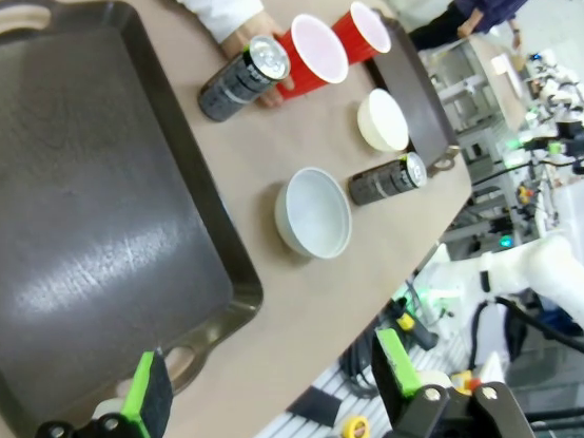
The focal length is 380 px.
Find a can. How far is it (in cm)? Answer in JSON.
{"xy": [259, 67], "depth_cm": 35.9}
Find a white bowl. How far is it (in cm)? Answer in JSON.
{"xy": [313, 220], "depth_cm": 50.4}
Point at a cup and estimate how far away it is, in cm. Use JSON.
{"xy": [318, 59], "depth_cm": 44.2}
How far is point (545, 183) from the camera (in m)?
2.109
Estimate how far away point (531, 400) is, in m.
2.698
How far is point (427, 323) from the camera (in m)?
0.864
